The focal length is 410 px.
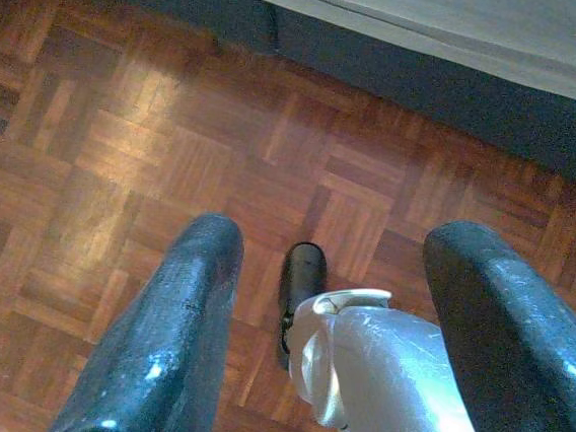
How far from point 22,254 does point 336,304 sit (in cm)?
58.2

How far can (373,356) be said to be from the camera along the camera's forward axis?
0.203m

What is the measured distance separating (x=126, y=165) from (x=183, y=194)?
107mm

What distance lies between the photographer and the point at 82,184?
0.687 meters

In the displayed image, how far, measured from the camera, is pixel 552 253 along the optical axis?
67.0 centimetres

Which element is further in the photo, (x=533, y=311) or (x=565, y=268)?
(x=565, y=268)

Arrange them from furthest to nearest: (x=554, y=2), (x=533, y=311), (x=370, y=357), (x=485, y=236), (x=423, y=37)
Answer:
(x=423, y=37)
(x=554, y=2)
(x=370, y=357)
(x=485, y=236)
(x=533, y=311)

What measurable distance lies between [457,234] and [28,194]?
765 millimetres

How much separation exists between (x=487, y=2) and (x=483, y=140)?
1.178 feet

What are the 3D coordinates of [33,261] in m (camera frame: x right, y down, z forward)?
(-0.427, 0.076, 0.690)

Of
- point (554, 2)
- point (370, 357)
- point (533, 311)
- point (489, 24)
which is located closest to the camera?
point (533, 311)

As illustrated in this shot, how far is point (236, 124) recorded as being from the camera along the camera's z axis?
67.9cm

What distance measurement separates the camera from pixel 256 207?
26.78 inches

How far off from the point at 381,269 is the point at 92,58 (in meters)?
0.601

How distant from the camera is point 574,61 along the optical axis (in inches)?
14.77

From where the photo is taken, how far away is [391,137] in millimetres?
673

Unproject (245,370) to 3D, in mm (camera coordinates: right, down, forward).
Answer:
(-71, 260, 680)

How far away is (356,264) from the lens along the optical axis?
0.678 meters

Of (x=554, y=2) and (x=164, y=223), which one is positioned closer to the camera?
(x=554, y=2)

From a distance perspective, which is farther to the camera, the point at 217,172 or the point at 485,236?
the point at 217,172

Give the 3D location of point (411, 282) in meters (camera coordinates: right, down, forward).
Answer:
(0.207, 0.113, 0.675)

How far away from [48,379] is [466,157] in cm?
79.9

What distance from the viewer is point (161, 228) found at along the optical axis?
0.682m
